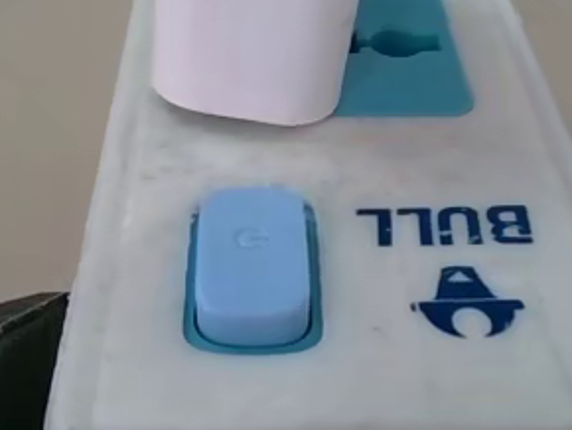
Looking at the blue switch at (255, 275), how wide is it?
Width-wise, the blue switch at (255, 275) comes in at 1.1 cm.
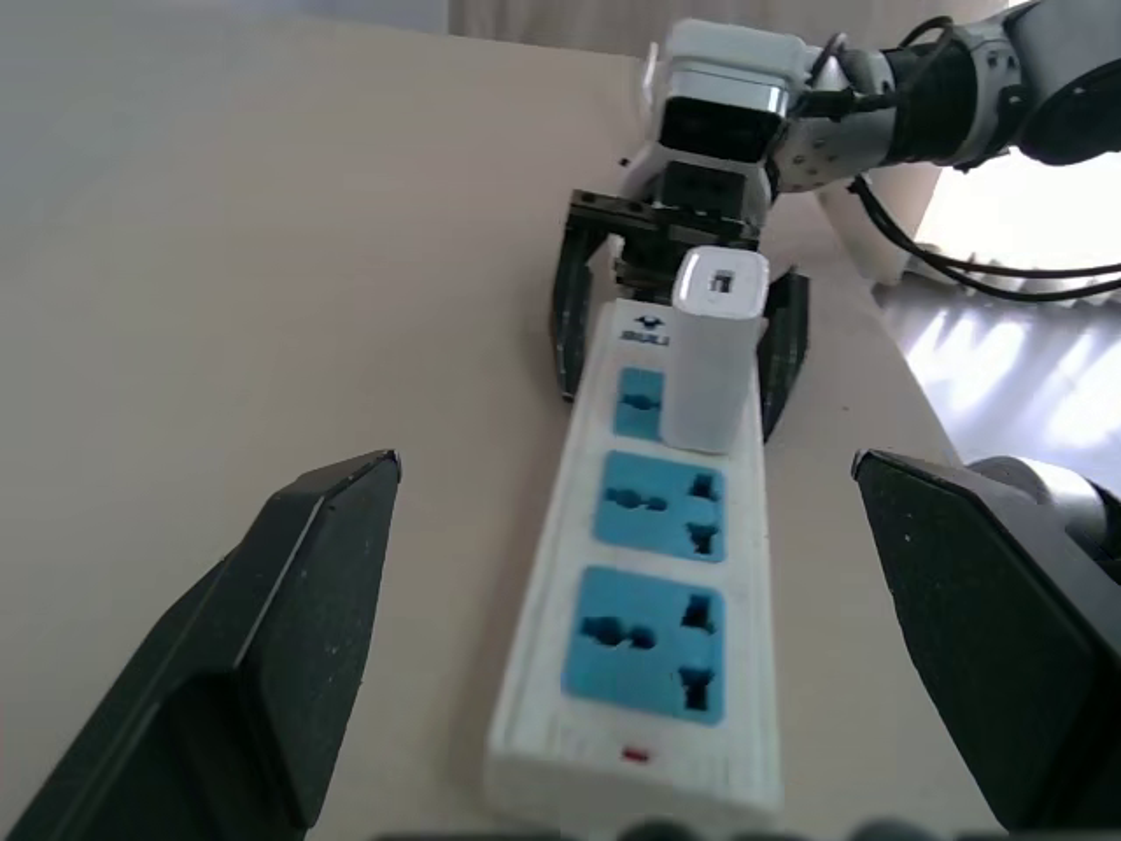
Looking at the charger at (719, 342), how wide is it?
Width-wise, the charger at (719, 342) comes in at 2.2 cm.
